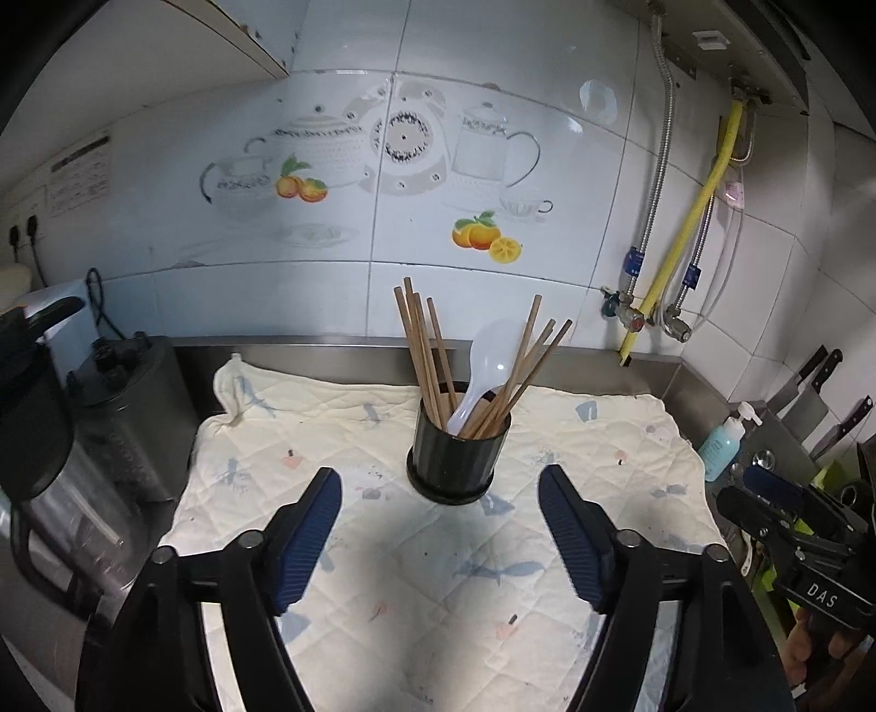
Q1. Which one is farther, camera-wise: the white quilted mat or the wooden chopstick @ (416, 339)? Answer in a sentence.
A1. Measured from the camera, the farther of the white quilted mat and the wooden chopstick @ (416, 339) is the wooden chopstick.

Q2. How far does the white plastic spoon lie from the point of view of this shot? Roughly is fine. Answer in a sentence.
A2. Judging by eye, the white plastic spoon is 395 millimetres from the camera.

